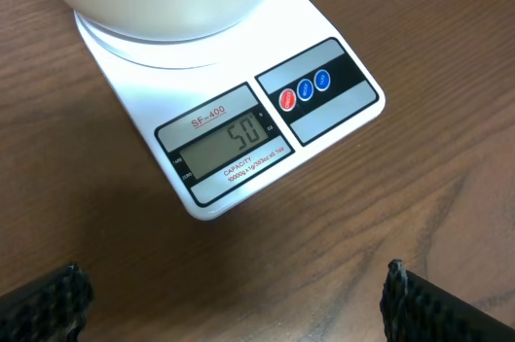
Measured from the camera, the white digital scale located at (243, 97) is 0.197 metres away.
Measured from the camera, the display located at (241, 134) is 0.191 metres away.
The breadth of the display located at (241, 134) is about 0.019 metres.
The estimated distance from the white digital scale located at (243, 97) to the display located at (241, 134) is 0.025 metres.
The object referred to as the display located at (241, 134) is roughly 0.050 metres long.
